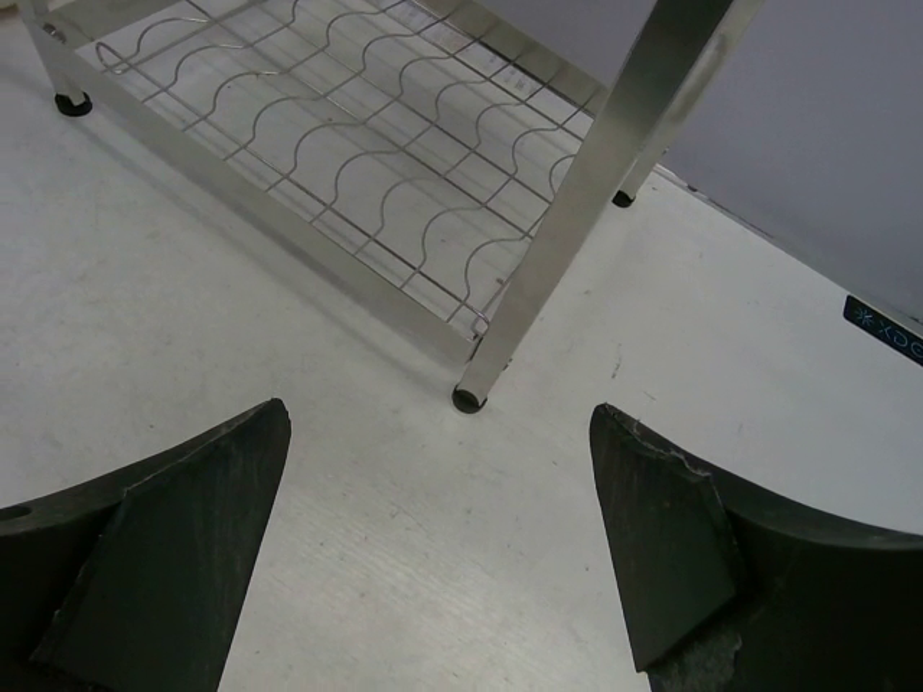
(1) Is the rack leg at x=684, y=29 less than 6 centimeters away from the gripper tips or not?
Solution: nope
